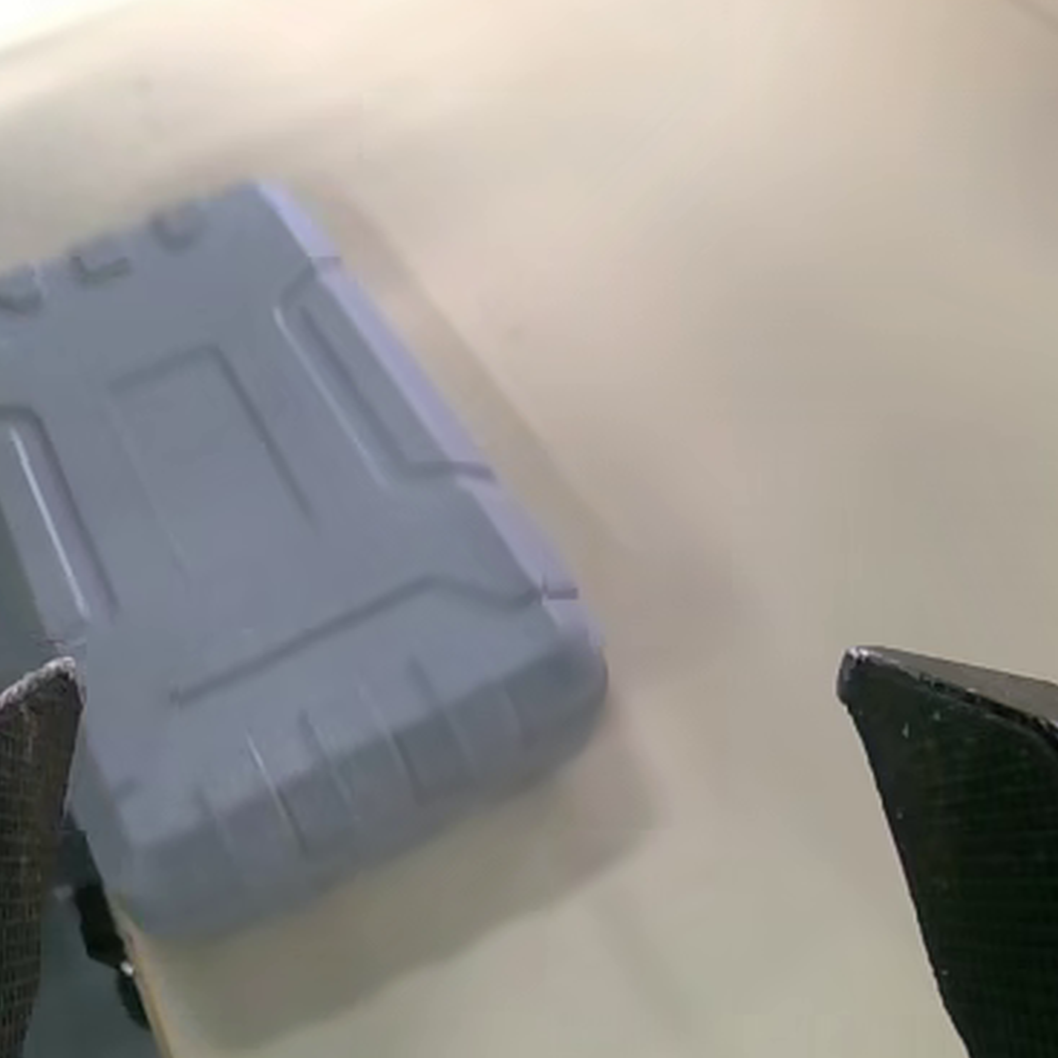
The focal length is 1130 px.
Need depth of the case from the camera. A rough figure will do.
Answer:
~26 cm
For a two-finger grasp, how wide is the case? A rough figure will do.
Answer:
~11 cm
